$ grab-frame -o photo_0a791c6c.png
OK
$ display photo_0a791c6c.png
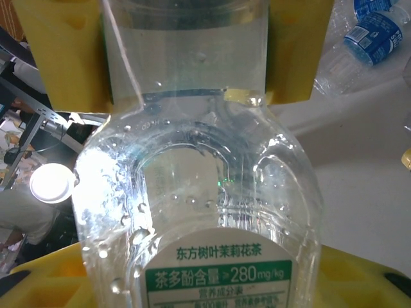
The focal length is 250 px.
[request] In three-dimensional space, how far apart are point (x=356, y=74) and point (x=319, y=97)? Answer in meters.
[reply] Approx. 0.07 m
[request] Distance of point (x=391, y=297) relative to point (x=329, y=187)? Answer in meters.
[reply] Approx. 0.33 m
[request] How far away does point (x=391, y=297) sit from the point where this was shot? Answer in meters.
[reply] Approx. 0.05 m
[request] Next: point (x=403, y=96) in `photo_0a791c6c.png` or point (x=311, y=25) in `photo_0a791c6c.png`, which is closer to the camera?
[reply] Point (x=311, y=25) in `photo_0a791c6c.png`
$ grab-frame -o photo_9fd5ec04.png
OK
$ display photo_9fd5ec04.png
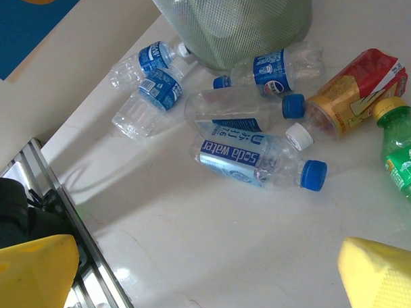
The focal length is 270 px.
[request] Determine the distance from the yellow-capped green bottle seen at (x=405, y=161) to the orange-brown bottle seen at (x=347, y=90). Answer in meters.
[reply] Approx. 0.09 m
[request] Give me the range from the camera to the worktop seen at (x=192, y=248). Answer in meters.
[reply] Approx. 0.34 m
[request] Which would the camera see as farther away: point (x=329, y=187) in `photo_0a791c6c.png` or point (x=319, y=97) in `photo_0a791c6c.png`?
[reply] Point (x=319, y=97) in `photo_0a791c6c.png`
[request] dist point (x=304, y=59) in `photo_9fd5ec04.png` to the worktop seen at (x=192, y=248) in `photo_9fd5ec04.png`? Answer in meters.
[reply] Approx. 0.28 m
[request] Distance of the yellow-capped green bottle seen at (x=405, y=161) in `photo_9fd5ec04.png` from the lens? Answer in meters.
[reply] Approx. 0.23 m
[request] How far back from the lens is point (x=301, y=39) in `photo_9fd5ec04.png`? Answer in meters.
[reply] Approx. 0.41 m
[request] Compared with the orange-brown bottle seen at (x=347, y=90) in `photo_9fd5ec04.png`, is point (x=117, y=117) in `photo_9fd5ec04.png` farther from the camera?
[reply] Yes
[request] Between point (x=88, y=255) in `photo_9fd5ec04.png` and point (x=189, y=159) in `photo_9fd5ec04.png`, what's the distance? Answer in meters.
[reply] Approx. 0.22 m
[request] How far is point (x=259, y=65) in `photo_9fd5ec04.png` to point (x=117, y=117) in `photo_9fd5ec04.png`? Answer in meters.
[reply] Approx. 0.24 m
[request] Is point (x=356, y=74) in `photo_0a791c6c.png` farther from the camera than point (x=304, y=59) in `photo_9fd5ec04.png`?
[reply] Yes
